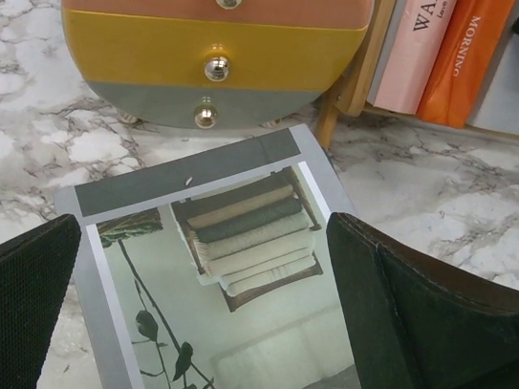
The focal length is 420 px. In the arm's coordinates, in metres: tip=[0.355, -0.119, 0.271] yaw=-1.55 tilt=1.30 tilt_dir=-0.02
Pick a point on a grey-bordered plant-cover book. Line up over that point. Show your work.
Grey-bordered plant-cover book: at (203, 275)
Going straight down, the gripper lands at: (188, 262)
Gap right in the picture ≈ 0.008 m
Gap up in the picture ≈ -0.006 m
Picture right, in the arm's axes = (cos(yaw), sin(yaw)) = (cos(-1.55), sin(-1.55)) = (0.021, -1.000)
Picture up, in the arm's axes = (-sin(yaw), cos(yaw)) = (1.000, 0.021)
Move = gap right × picture right + gap up × picture up = 0.008 × (0.021, -1.000) + (-0.006) × (1.000, 0.021) = (-0.006, -0.008) m
Target = tip + move = (0.355, -0.119) + (-0.006, -0.008) = (0.349, -0.127) m
Length of the move = √((-0.006)² + (-0.008)²) = 0.010 m
Lined up to begin with (within 0.02 m)? 0.010 < 0.02, so yes
